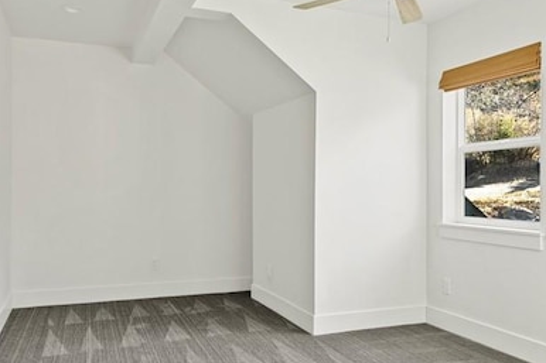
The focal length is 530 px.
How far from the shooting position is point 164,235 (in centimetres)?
536

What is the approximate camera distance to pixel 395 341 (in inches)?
150

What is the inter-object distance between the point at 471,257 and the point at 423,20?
1914mm

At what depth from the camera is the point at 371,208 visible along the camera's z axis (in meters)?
4.17

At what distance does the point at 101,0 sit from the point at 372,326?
3.20 meters

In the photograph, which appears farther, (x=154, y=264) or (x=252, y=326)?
(x=154, y=264)

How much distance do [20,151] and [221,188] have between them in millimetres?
1939

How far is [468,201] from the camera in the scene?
413 centimetres

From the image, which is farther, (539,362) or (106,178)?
(106,178)

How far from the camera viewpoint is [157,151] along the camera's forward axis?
211 inches

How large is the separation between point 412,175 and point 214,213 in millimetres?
2176

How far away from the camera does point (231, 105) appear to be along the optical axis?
17.9 feet

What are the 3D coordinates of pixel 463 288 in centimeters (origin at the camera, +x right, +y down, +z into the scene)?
(143, 81, 397)

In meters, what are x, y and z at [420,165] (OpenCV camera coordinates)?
(1.22, -0.13, 4.34)

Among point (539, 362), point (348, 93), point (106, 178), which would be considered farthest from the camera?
point (106, 178)

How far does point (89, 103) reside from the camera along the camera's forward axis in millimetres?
5112

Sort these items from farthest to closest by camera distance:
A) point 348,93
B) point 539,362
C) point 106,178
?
1. point 106,178
2. point 348,93
3. point 539,362

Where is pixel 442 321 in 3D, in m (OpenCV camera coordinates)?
(1.33, 1.10, 4.15)

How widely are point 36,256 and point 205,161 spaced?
1.84 m

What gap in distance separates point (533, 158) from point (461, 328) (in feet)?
4.46

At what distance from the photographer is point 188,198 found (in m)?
5.45

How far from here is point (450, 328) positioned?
4.06 metres

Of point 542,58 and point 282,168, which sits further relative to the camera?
point 282,168
